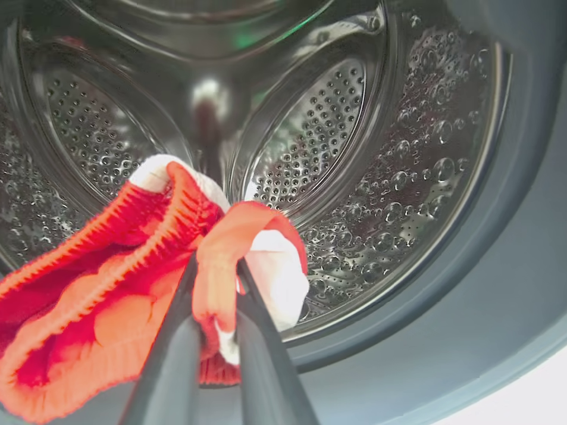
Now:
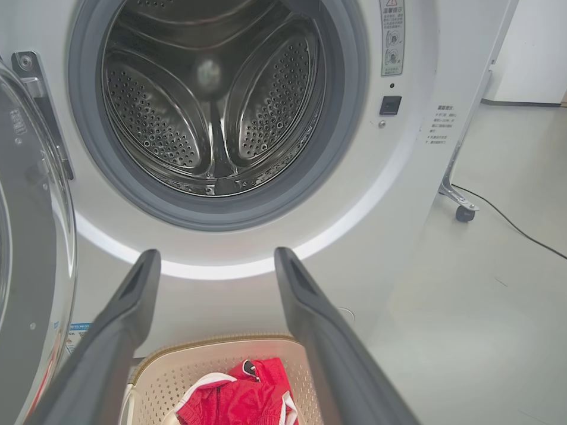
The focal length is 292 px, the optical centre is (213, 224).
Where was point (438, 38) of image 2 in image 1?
out of view
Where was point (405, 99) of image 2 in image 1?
out of view
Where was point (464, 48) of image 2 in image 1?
out of view
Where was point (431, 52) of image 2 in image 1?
out of view
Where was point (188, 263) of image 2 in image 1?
out of view
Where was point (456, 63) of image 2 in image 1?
out of view
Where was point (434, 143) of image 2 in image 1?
out of view
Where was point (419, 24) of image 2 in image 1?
out of view
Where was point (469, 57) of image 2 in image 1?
out of view
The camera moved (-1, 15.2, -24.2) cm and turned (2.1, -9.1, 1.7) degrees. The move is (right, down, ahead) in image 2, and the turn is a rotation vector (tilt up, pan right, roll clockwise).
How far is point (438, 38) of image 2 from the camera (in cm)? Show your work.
In image 1: out of view, so can't triangulate
Depth ≈ 29.6 cm
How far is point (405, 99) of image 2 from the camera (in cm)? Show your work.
In image 1: out of view, so can't triangulate
Depth ≈ 33.9 cm
